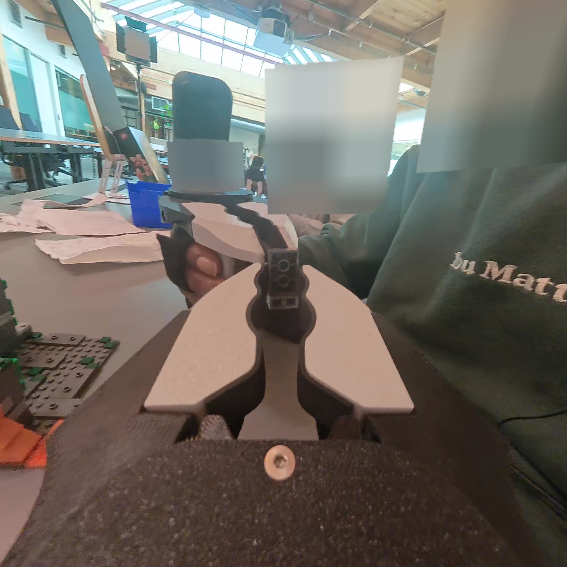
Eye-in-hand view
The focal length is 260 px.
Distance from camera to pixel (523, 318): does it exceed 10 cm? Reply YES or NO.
YES
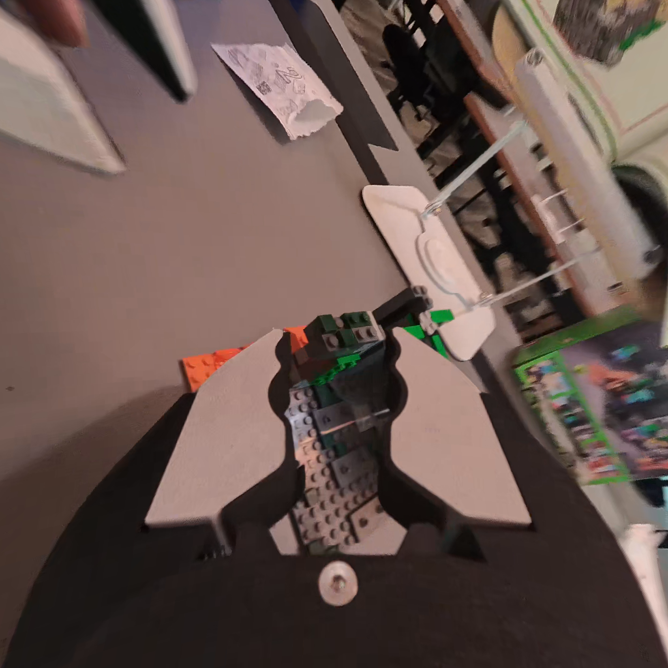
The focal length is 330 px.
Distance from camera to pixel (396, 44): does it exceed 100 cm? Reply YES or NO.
YES
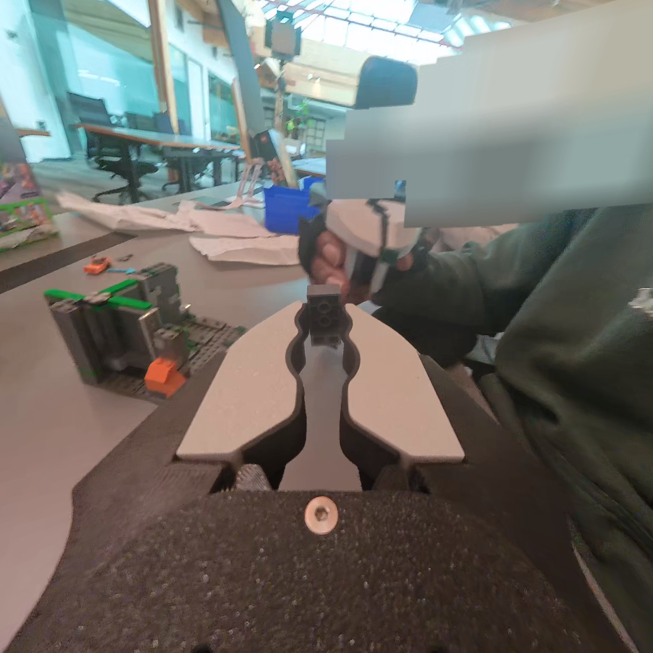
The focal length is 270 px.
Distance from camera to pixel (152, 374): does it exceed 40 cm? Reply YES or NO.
NO
